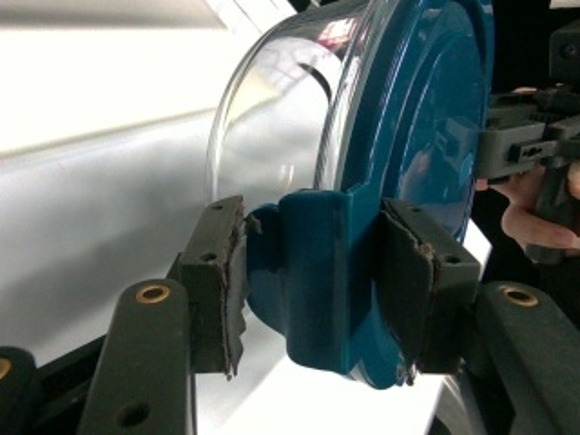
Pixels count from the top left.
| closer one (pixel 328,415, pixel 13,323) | Pixel 13,323. |
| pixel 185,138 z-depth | 274 mm. |
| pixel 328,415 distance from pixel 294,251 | 165 mm. |
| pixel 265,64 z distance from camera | 161 mm. |
